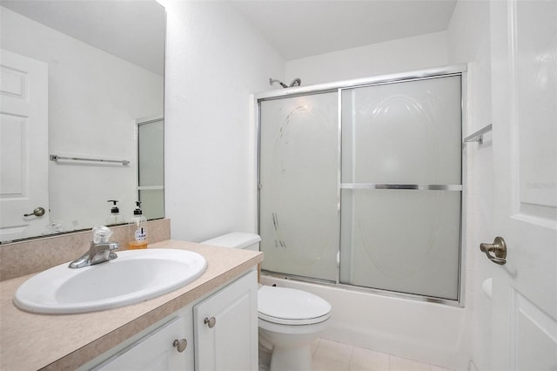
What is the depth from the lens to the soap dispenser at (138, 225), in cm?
111.2
